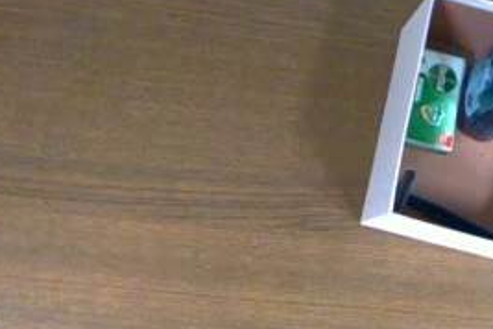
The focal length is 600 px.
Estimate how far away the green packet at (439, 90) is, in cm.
55.7
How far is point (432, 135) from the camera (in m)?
0.521
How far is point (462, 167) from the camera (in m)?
0.548
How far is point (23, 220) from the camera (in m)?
0.491
